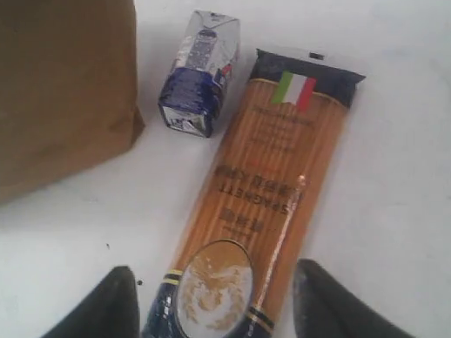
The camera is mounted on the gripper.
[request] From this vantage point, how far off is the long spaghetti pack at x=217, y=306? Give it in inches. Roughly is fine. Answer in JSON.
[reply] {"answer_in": 12}
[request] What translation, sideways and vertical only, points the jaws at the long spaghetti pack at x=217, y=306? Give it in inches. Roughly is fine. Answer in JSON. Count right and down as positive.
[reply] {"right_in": 0, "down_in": 4}
